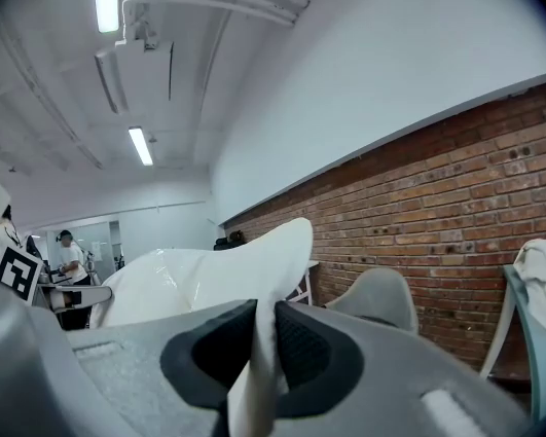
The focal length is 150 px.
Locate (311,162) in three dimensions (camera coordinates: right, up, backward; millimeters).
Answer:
(264, 382, -1034)

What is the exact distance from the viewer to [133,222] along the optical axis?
2881 mm

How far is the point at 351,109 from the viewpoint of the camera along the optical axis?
2.338 ft

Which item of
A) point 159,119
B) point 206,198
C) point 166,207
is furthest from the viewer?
point 206,198

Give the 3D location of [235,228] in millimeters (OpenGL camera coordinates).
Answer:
(-733, -202, -3016)

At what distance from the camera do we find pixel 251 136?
5.558ft

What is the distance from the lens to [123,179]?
9.230ft

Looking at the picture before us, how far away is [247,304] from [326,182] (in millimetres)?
1149

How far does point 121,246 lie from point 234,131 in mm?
3579

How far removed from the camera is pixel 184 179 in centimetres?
361.8

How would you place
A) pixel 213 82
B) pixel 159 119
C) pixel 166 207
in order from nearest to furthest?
pixel 213 82 < pixel 159 119 < pixel 166 207

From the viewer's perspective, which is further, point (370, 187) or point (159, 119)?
point (159, 119)

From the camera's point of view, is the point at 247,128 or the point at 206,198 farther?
the point at 206,198

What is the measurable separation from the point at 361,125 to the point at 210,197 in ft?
12.565

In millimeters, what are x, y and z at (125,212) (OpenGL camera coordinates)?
(-3465, 180, -2805)

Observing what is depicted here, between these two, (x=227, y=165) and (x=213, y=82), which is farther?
(x=227, y=165)

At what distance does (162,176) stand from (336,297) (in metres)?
4.314

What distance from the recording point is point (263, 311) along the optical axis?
0.330ft

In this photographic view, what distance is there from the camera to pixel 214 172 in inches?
134.10

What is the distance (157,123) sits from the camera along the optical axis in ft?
6.674

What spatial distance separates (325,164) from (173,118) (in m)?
2.640

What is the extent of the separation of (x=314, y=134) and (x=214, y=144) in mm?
2845

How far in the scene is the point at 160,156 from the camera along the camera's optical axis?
2980 mm
